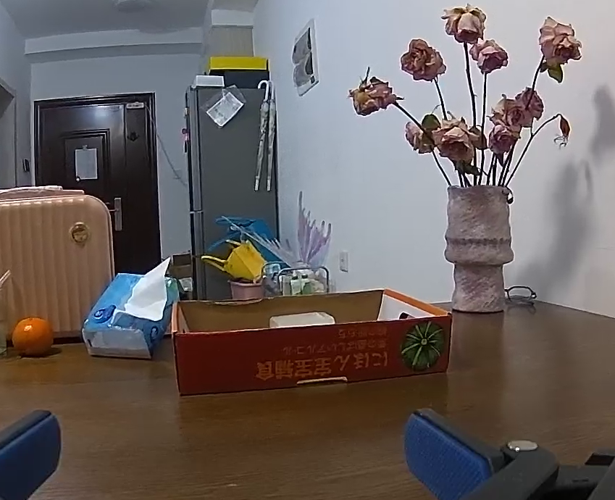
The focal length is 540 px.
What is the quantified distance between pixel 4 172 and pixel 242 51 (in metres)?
2.172

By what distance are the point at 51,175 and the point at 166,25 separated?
5.842ft

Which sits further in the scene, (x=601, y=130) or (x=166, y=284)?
(x=601, y=130)

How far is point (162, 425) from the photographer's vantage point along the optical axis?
0.483m

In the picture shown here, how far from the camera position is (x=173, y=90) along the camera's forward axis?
495.5 centimetres

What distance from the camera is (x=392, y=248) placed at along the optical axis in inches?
75.16

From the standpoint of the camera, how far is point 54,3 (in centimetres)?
365.1

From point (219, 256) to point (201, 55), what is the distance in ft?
8.560

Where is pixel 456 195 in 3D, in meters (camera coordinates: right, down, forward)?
(0.286, -0.105, 1.006)

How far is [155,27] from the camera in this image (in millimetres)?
4531

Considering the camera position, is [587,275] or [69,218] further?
[587,275]

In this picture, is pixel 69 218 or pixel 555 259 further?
pixel 555 259

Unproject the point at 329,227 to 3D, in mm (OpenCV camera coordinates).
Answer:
(108, -105, 2582)

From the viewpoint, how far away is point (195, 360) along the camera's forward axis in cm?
56.2

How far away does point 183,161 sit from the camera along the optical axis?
502.0 centimetres

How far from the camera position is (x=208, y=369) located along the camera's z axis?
0.567 meters

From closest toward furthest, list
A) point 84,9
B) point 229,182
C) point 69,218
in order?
point 69,218 < point 229,182 < point 84,9

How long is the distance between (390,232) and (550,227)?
2.848 feet

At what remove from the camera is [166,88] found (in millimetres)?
4936

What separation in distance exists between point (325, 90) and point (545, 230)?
162.2 cm

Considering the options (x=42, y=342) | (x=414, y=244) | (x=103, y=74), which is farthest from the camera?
(x=103, y=74)

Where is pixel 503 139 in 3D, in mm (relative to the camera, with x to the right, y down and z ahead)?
(347, -194, 895)

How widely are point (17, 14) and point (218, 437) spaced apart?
449.7 centimetres
